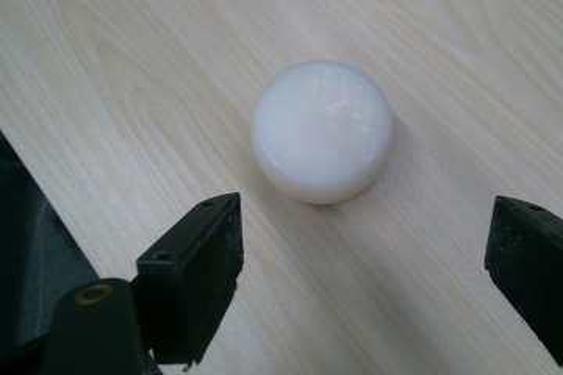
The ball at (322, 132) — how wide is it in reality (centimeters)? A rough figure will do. About 6 centimeters across.
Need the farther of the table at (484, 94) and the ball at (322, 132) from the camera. Probably the table.
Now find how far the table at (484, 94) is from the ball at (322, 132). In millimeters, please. Approximately 105 millimeters.
